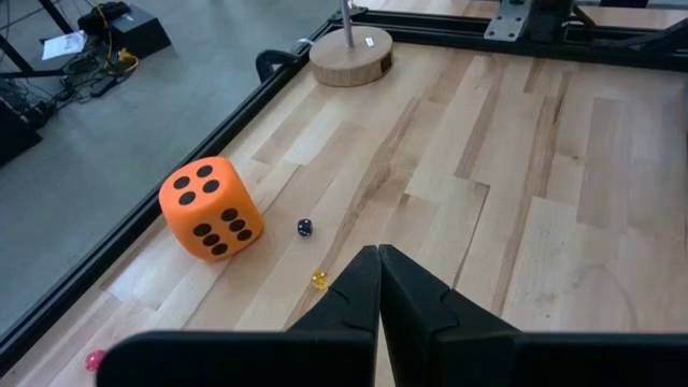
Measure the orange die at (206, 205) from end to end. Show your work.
True size ≈ 10.7 cm
Edges: (184, 165), (233, 254)
Size in pixels = sqrt((233 - 184)^2 + (254 - 165)^2) = 102 px
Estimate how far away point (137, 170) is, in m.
1.937
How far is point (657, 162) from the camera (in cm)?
37.9
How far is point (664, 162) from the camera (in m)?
0.377
